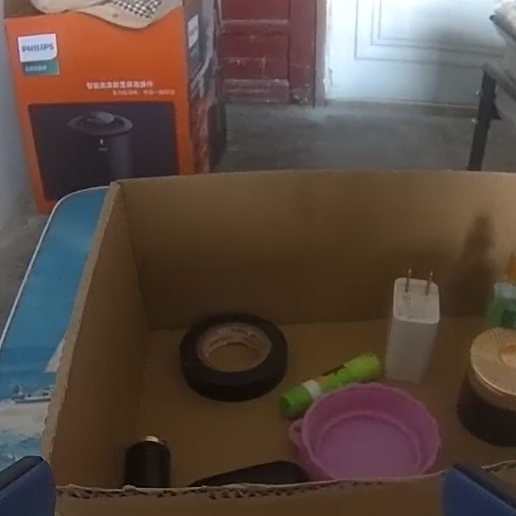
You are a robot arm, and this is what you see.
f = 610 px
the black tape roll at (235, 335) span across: 6.3 cm.
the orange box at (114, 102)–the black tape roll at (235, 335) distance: 103.2 cm.
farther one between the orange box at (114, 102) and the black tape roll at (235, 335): The orange box.
